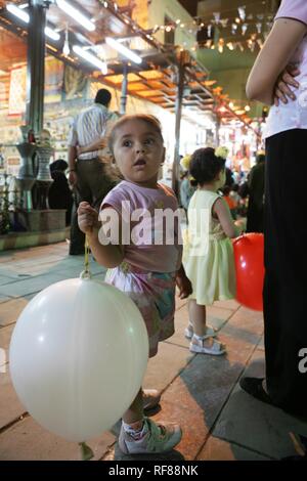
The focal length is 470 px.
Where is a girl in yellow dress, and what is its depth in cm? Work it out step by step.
Location: (208, 248)
Edges: (206, 352), (210, 147)
Size in pixels = sqrt((210 - 206)^2 + (352 - 147)^2) = 205 px
Actual size ≈ 89.5 cm
Depth = focal length * actual size / size in pixels = 470 * 89.5 / 205 = 205.2 cm
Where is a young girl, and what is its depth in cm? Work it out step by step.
Location: (139, 259)
Edges: (130, 118), (155, 452)
Size in pixels = sqrt((155 - 130)^2 + (452 - 118)^2) = 335 px
Actual size ≈ 99.5 cm
Depth = focal length * actual size / size in pixels = 470 * 99.5 / 335 = 139.6 cm
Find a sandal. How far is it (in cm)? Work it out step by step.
Location: (207, 350)
Edges: (189, 344), (225, 350)
Size in pixels = sqrt((225 - 189)^2 + (350 - 344)^2) = 36 px
Actual size ≈ 15.1 cm
Depth = focal length * actual size / size in pixels = 470 * 15.1 / 36 = 197.1 cm
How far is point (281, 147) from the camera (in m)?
1.406
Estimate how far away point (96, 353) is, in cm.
109.6
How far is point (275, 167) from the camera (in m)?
1.435
